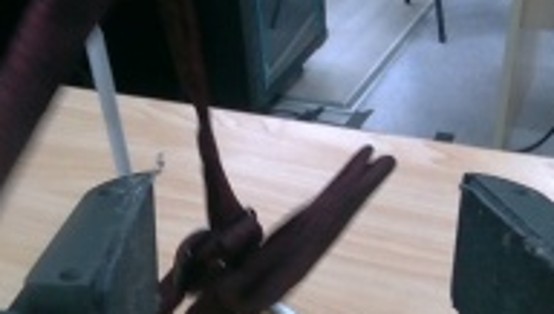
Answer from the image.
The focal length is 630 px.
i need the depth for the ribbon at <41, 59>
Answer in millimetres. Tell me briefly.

In camera coordinates, the ribbon at <41, 59> has a depth of 124mm.

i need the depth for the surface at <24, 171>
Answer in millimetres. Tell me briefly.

In camera coordinates, the surface at <24, 171> has a depth of 457mm.

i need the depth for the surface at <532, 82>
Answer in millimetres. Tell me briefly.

In camera coordinates, the surface at <532, 82> has a depth of 1794mm.

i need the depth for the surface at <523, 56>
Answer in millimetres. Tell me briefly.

In camera coordinates, the surface at <523, 56> has a depth of 1572mm.

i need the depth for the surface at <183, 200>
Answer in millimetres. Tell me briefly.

In camera coordinates, the surface at <183, 200> has a depth of 408mm.

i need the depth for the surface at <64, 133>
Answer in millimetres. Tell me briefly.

In camera coordinates, the surface at <64, 133> has a depth of 501mm.

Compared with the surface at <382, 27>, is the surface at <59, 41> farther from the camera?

Nope.

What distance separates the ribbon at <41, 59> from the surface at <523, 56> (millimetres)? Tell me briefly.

The estimated distance from the surface at <523, 56> to the ribbon at <41, 59> is 1604mm.

